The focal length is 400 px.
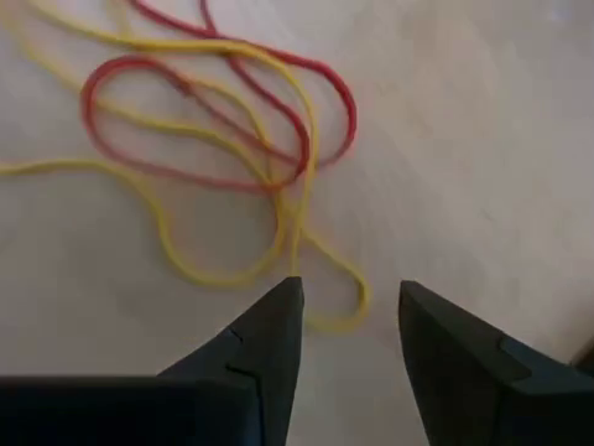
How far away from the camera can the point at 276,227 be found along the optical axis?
129mm

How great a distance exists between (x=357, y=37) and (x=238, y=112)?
43 mm

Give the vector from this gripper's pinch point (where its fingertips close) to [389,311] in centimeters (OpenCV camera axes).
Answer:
(1.7, 1.3, 3.6)

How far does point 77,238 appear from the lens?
118mm

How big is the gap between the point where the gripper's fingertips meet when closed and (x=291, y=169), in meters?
0.04

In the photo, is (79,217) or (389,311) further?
(389,311)

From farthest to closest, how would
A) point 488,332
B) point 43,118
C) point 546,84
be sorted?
point 546,84
point 43,118
point 488,332

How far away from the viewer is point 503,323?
0.16m

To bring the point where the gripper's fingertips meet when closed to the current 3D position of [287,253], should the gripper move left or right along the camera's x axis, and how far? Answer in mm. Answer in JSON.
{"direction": "left", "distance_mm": 19}

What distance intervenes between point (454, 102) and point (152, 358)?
12.9cm

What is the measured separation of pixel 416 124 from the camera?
131 millimetres

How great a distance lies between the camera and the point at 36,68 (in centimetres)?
10.7

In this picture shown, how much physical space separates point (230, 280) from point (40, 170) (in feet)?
0.20

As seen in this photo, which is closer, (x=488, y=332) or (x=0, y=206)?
(x=488, y=332)

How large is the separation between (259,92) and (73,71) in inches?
1.93

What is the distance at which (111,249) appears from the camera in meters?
0.12

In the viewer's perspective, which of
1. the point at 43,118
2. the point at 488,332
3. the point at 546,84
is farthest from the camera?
the point at 546,84

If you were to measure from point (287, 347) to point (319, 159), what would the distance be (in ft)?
0.22

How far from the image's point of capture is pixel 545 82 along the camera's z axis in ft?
0.45

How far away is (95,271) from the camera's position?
121 mm

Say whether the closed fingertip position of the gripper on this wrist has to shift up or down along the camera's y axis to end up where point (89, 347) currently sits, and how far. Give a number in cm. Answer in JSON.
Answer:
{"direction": "down", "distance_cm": 1.9}

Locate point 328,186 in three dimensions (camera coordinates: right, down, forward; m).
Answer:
(0.010, -0.012, 0.129)

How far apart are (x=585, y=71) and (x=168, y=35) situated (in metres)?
0.14

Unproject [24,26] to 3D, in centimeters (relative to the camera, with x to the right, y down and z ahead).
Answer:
(-6.9, -4.9, 10.4)

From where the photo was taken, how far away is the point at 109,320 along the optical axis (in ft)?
0.41

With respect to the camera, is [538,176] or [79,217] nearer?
[79,217]

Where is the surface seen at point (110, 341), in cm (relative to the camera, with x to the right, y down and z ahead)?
(-5.7, 3.6, 12.6)
